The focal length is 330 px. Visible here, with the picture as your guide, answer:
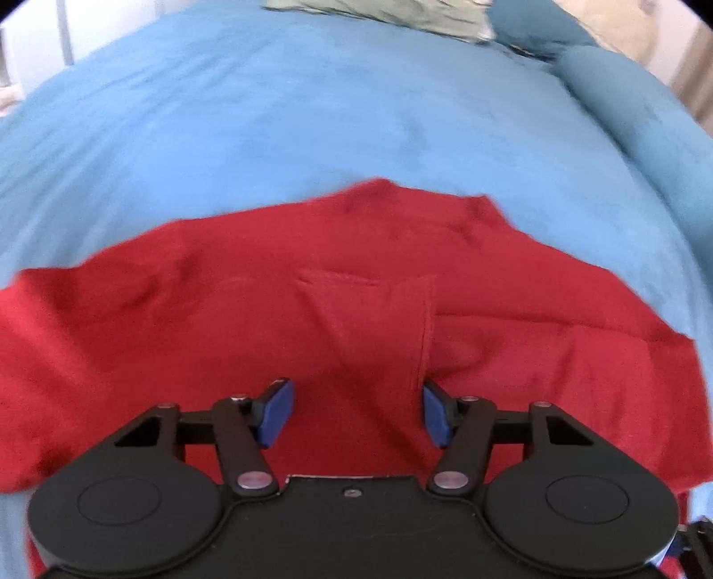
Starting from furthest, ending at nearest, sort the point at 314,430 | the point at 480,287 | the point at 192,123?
the point at 192,123, the point at 480,287, the point at 314,430

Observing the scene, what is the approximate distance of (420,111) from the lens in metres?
0.324

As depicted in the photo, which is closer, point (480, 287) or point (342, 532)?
point (342, 532)

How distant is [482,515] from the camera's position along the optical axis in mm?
50

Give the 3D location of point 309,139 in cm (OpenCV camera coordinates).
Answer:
(-3.8, -14.6, 26.1)

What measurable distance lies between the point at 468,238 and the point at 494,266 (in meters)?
0.027

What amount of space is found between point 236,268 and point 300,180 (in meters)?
0.093

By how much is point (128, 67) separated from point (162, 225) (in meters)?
0.419

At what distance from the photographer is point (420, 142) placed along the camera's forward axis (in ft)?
0.936

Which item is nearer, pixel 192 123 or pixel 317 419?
pixel 317 419

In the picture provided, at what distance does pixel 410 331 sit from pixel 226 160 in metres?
0.197

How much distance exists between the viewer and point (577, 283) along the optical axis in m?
0.210

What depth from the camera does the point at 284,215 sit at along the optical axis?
0.203 m

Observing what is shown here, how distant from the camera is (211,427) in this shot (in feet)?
0.295

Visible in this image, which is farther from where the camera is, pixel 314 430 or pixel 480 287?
pixel 480 287

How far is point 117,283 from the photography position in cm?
16.2

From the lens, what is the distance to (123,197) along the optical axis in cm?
20.0

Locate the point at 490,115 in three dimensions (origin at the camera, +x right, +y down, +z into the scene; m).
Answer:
(0.184, -0.259, 0.363)

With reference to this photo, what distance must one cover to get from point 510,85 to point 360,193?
1.728 ft

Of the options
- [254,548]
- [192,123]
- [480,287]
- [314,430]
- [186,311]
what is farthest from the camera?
[192,123]

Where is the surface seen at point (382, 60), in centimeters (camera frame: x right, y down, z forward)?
(4.5, -38.6, 41.2)

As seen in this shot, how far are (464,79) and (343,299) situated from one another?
0.496m

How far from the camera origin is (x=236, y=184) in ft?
0.722
